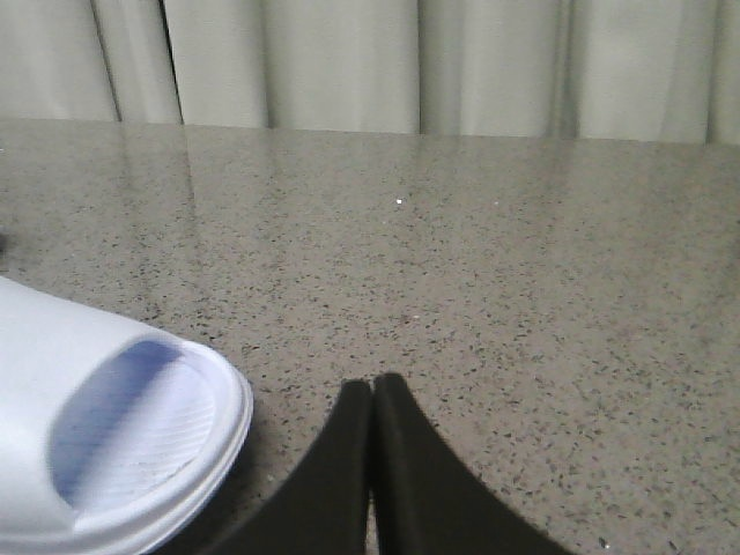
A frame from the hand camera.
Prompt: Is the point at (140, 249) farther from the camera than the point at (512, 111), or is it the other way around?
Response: the point at (512, 111)

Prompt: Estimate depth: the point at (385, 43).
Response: 57.7 cm

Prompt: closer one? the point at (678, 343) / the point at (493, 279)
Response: the point at (678, 343)

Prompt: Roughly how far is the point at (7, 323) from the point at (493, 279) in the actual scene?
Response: 23.1 cm

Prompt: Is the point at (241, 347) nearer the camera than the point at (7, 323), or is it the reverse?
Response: the point at (7, 323)

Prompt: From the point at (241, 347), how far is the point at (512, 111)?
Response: 44.0 cm

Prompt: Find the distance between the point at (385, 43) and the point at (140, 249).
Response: 34.7 cm

